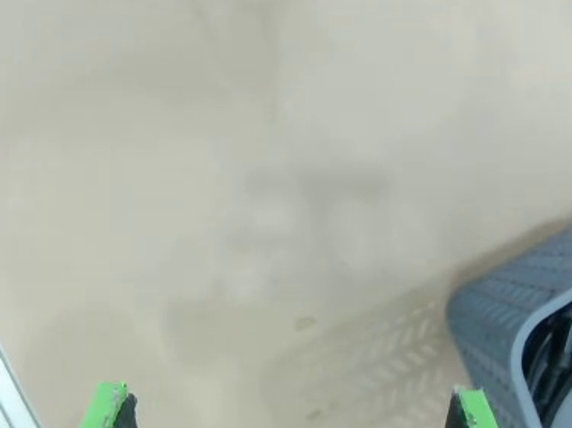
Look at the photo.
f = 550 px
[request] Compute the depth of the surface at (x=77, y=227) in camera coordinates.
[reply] I'd estimate 32.8 centimetres.
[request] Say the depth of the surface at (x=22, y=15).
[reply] It's 32.9 centimetres away.
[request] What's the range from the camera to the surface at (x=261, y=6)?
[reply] That's 33.0 centimetres.
